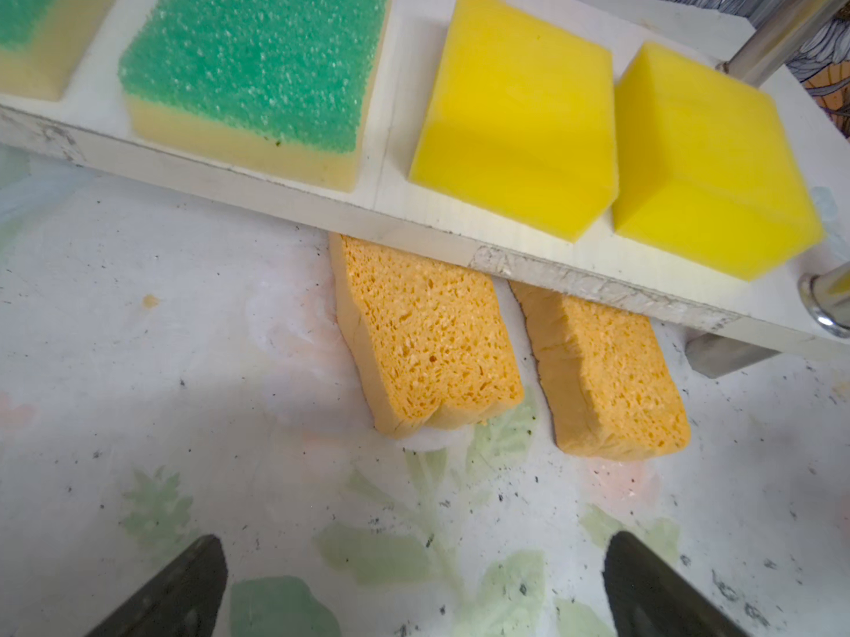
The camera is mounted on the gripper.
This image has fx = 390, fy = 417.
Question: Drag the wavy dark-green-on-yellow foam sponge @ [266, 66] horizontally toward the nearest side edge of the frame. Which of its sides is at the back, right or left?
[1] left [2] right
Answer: 2

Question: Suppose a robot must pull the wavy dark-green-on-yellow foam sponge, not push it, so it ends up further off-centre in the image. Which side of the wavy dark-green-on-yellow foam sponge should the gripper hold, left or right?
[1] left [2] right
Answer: 1

